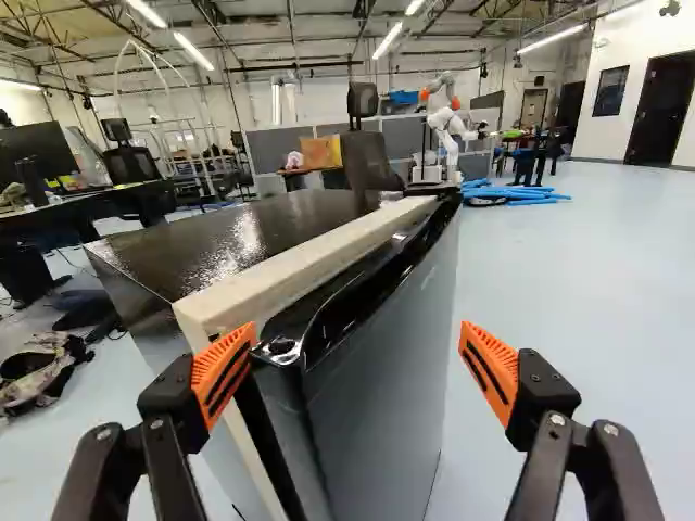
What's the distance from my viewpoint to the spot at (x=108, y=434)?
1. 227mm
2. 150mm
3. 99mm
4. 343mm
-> 3
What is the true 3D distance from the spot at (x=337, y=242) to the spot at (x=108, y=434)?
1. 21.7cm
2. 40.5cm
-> 1
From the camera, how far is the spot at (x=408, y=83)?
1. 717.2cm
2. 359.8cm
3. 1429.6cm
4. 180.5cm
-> 1
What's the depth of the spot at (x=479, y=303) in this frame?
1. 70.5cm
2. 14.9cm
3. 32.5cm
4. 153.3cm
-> 4
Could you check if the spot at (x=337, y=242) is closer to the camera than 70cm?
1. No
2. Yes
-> 2
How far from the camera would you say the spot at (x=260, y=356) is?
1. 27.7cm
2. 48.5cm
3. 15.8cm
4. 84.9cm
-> 3
